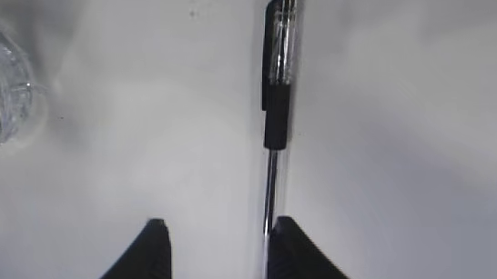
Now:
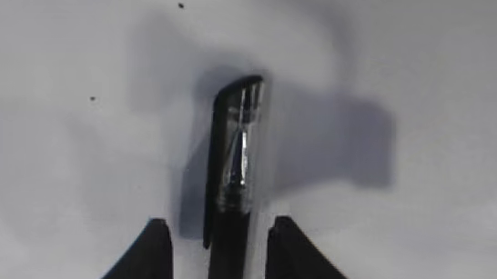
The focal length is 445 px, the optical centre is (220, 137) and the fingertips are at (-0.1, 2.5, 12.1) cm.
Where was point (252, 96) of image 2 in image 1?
[289, 3]
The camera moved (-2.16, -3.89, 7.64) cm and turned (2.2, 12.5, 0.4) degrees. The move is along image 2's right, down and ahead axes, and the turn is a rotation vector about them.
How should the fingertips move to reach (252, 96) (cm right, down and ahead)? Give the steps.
Match in image 1: (289, 3)
Lens distortion: small
Without the rotation = (289, 3) rotated by (-2.2, -12.5, -0.4) degrees = (190, 23)
Disparity in y = 23 − 96 = -73 px
Pixels from centre = 23 − 137 = -114 px
Depth = (focal length × move down − pixels from centre × move ahead) / disparity = (445 × (-3.89) − (-114) × 7.64) / (-73) = (-1731.05 − (-870.96)) / (-73) = -860.09 / (-73) = 11.8 cm
Right of the camera = (x − centre x) × depth / focal length = (252 − 220) × 11.8 / 445 = 0.8 cm
Down from the camera = (y − centre y) × depth / focal length = (96 − 137) × 11.8 / 445 = -1.1 cm
Offset = (right, down, depth) − fingertips = (0.8, -1.1, 11.8) − (-0.1, 2.5, 12.1) = (0.9, -3.6, -0.3) cm
Would the fingertips close on that exact spot? no
